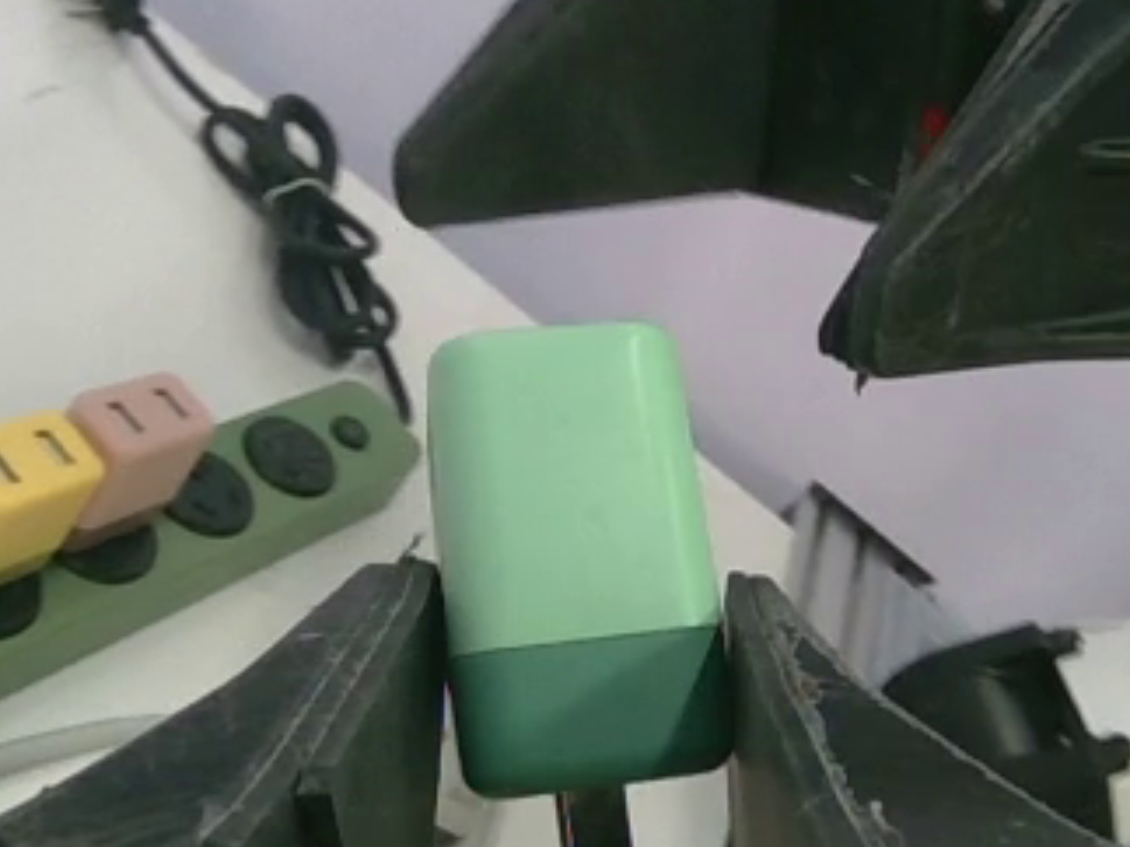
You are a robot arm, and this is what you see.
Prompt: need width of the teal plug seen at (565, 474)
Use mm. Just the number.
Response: 25

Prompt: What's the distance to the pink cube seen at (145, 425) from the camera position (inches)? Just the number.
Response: 15.1

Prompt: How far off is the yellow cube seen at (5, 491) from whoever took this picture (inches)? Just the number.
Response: 13.3

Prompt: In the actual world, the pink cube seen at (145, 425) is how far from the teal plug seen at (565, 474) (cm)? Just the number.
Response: 28.6

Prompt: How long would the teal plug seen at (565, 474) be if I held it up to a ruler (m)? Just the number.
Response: 0.044

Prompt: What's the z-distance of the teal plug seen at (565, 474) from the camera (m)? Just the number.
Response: 0.131

